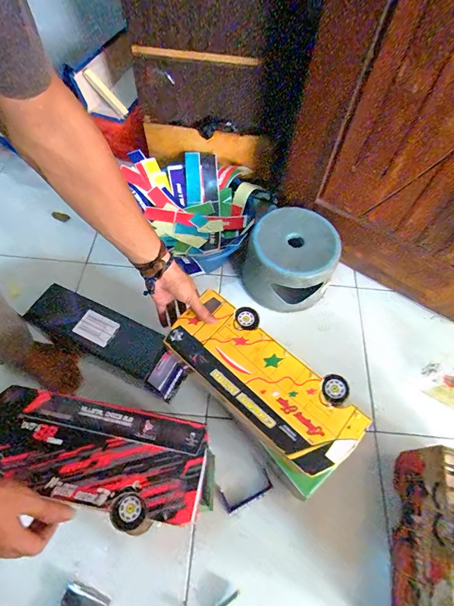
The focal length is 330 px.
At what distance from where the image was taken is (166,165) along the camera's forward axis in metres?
0.940

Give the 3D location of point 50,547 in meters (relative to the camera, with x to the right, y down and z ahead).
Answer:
(-0.338, 0.467, 0.624)

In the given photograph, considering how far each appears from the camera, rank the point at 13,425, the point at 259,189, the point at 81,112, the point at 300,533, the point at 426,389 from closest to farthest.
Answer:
the point at 81,112 < the point at 13,425 < the point at 300,533 < the point at 426,389 < the point at 259,189

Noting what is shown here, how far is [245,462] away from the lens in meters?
0.708

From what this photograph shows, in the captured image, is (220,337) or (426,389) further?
(426,389)

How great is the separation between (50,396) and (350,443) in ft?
1.554

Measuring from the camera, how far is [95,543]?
2.091 feet

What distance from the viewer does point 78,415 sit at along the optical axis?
49.7 cm

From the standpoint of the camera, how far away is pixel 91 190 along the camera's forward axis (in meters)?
0.364

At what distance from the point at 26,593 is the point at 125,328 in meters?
0.508

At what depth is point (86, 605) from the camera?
0.576m

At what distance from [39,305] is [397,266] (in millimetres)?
878

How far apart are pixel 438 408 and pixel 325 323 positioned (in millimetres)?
329

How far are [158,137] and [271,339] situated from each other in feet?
2.271

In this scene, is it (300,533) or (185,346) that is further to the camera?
(300,533)

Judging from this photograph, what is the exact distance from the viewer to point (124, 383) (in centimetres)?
75.8

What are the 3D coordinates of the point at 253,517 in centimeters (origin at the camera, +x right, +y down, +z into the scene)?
(5.3, 43.6, 66.3)

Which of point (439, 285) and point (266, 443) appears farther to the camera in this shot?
point (439, 285)

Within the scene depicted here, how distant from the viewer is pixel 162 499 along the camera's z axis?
1.460 feet

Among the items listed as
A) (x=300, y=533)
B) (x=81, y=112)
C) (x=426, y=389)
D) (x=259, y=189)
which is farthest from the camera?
(x=259, y=189)

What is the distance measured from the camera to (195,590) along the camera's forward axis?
1.982 ft

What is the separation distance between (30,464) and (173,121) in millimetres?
847

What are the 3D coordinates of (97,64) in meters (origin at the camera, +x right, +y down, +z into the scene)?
(-0.361, -0.663, 0.907)
